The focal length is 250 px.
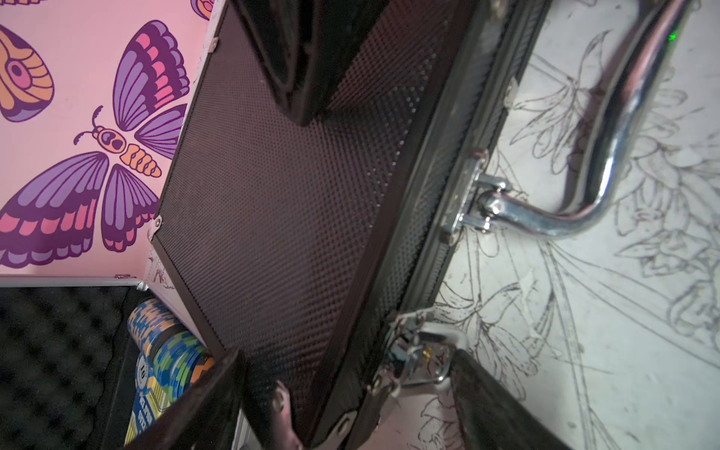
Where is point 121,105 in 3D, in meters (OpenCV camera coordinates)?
(-0.335, -0.159, 0.372)

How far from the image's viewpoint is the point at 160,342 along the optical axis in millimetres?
197

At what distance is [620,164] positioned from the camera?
0.282 ft

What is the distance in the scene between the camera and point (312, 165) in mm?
97

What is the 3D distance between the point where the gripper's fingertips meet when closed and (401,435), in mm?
52

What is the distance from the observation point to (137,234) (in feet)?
1.297

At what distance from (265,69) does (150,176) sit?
0.433 meters

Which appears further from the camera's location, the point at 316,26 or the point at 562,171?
the point at 562,171

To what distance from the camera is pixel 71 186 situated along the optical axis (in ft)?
1.113

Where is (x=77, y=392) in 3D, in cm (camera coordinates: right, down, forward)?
(-26.0, 15.5, 24.2)

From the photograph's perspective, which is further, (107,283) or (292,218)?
(107,283)

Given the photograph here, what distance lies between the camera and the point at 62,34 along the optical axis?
32.5 centimetres

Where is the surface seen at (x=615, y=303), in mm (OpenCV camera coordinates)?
(89, 26, 84)

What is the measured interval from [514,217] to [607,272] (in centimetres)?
3.4

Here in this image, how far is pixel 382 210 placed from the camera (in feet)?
0.246

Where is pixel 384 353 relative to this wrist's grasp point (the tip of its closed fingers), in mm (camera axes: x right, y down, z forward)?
(12, -9, -12)

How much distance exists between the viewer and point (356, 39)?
0.223 feet

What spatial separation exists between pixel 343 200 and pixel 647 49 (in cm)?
11.3

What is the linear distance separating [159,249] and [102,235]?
29.1 cm

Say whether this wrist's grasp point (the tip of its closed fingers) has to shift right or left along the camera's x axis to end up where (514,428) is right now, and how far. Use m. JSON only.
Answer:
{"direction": "right", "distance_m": 0.039}

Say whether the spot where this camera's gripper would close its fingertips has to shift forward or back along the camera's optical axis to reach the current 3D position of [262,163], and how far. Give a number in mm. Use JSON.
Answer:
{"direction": "forward", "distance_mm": 24}

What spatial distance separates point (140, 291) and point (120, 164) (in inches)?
8.90

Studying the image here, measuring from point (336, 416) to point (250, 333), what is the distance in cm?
4.4

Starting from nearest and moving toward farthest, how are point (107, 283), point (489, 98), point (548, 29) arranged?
point (489, 98), point (548, 29), point (107, 283)

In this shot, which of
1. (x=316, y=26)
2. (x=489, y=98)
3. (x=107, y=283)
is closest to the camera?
(x=316, y=26)

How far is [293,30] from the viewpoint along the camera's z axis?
0.211 ft
